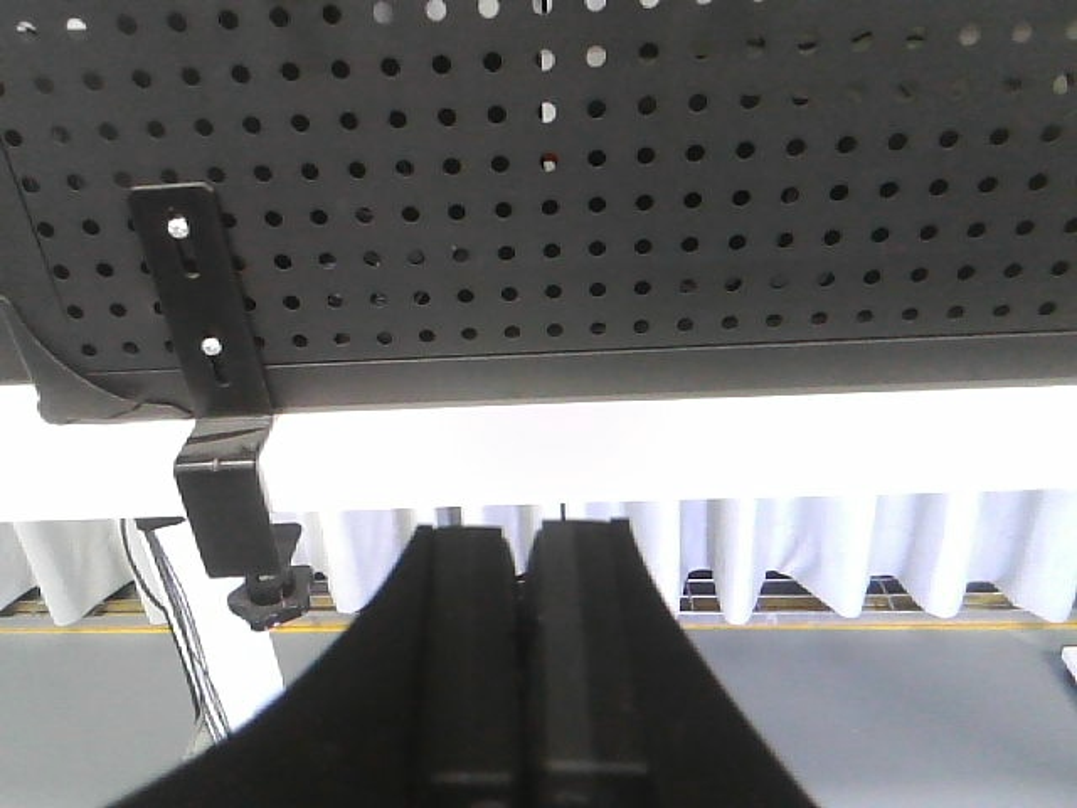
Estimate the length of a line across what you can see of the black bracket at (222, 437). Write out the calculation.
Physical size ≈ 18.1 cm
Edge pixels: (164, 185), (267, 627)
Size in the image = √((267 − 164)² + (627 − 185)²) = 454 px
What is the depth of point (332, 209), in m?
0.282
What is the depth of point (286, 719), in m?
0.071
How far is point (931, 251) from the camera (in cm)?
28.4
